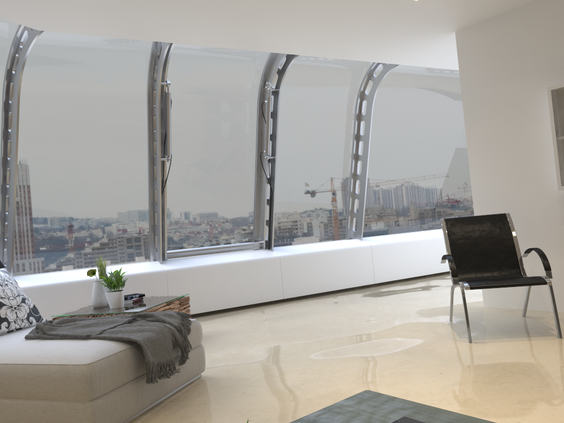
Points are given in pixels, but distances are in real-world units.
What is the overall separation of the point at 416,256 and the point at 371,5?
4.39 metres

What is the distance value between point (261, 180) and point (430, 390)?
429 centimetres

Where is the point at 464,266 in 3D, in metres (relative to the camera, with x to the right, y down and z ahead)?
(1.64, 0.49, 4.39)

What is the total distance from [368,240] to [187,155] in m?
3.06

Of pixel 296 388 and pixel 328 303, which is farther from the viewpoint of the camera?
pixel 328 303

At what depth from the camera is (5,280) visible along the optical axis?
3545 millimetres

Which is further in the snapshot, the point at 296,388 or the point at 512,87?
the point at 512,87

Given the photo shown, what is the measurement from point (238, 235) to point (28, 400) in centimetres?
435

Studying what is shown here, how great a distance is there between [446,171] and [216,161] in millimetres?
4203

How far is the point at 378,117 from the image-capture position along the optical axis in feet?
24.6

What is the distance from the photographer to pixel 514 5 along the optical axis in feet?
15.1

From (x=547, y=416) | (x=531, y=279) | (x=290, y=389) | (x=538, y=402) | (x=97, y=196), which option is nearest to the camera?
(x=547, y=416)

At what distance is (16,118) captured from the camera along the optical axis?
16.5 feet

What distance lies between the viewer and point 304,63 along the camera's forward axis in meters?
6.44

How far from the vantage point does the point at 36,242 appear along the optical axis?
5.61 metres

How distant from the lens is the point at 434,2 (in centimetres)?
439

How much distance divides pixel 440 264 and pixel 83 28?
613 centimetres

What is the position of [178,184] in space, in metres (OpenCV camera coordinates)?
(-1.32, -0.34, 6.26)

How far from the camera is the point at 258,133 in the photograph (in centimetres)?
659

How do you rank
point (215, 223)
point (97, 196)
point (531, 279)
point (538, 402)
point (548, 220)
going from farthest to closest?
1. point (215, 223)
2. point (97, 196)
3. point (548, 220)
4. point (531, 279)
5. point (538, 402)

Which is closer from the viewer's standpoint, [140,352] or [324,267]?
[140,352]

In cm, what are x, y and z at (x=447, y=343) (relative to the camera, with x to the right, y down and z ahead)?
(128, 102, 377)

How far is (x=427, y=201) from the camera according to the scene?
8.37 m
